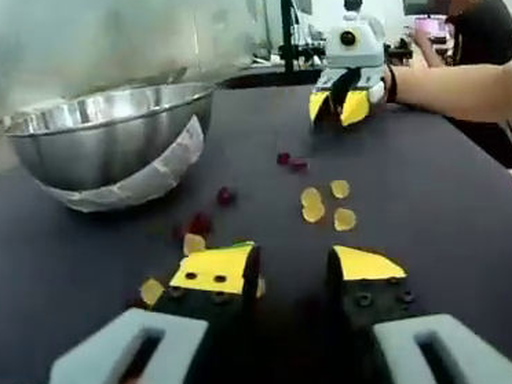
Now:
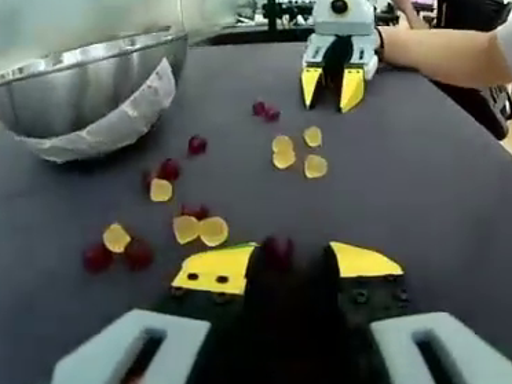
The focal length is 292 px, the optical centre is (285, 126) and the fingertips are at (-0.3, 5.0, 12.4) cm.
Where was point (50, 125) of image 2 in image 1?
[79, 179]
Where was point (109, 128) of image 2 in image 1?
[139, 184]
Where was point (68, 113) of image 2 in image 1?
[97, 168]
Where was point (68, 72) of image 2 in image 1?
[97, 130]
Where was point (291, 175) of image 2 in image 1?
[320, 227]
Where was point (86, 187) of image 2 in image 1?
[114, 238]
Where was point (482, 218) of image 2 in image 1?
[498, 246]
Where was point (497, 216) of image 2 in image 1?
out of view
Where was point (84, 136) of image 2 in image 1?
[114, 191]
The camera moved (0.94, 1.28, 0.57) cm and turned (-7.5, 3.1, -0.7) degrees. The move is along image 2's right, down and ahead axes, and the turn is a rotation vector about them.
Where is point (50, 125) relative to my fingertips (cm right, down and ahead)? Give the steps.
Same point in image 1: (79, 179)
Lens distortion: too large to triangulate
Depth by eye ≈ 14.3 cm
Right of the camera ≈ -15.2 cm
Down from the camera ≈ 0.0 cm
Offset = (right, down, depth) − fingertips = (-15.2, 0.0, 14.3) − (-0.3, 5.0, 12.4) = (-14.9, -5.0, 1.9) cm
Would closing now pinch that exact spot? no
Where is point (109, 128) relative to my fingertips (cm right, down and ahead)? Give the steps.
Same point in image 1: (139, 184)
Lens distortion: too large to triangulate
Depth by eye ≈ 17.1 cm
Right of the camera ≈ -11.9 cm
Down from the camera ≈ 0.1 cm
Offset = (right, down, depth) − fingertips = (-11.9, 0.1, 17.1) − (-0.3, 5.0, 12.4) = (-11.6, -4.9, 4.7) cm
Would closing now pinch that exact spot? no
